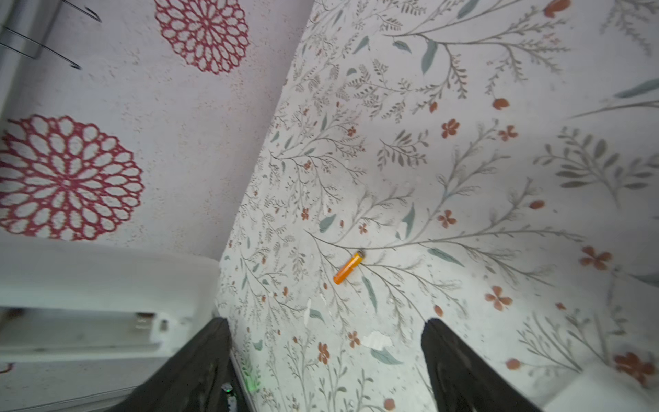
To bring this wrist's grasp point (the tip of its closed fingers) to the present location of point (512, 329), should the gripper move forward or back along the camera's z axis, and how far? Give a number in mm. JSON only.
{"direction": "forward", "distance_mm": 54}

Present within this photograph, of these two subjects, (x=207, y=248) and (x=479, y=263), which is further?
(x=207, y=248)

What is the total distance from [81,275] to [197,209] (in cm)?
50.4

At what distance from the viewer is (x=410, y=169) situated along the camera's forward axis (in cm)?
23.2

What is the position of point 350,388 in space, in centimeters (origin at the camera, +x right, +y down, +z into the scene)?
(2.2, 16.7, 21.8)

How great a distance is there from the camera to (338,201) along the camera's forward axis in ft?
0.96

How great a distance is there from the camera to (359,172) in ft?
0.92

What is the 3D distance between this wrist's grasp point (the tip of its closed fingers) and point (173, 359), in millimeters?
52

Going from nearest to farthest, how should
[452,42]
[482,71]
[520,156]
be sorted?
[520,156] < [482,71] < [452,42]

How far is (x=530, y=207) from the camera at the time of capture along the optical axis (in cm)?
15.8

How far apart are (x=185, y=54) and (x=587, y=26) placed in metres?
0.57

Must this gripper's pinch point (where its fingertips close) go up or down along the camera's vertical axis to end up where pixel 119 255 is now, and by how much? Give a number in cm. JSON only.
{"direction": "up", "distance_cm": 3.1}

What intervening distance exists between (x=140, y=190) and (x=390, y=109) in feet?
1.62

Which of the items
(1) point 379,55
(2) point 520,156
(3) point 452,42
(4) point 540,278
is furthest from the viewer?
(1) point 379,55

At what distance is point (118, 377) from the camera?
52.0cm

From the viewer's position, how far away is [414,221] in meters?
0.21

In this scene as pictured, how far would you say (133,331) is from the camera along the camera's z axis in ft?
0.30

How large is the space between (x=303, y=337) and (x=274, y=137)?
351 millimetres

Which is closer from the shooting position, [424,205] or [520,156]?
[520,156]

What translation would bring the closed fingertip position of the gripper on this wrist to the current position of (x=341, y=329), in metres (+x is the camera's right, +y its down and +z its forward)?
(0.017, 0.077, 0.147)

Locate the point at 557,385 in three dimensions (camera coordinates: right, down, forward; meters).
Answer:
(0.130, 0.098, 0.130)

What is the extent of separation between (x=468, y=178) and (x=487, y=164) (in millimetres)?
16

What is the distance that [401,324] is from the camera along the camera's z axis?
200mm

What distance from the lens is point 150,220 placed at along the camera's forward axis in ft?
1.59

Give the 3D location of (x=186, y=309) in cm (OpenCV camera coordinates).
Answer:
(-5.7, 4.2, 9.4)

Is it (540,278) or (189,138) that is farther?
(189,138)

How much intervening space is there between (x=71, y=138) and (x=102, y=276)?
0.48 metres
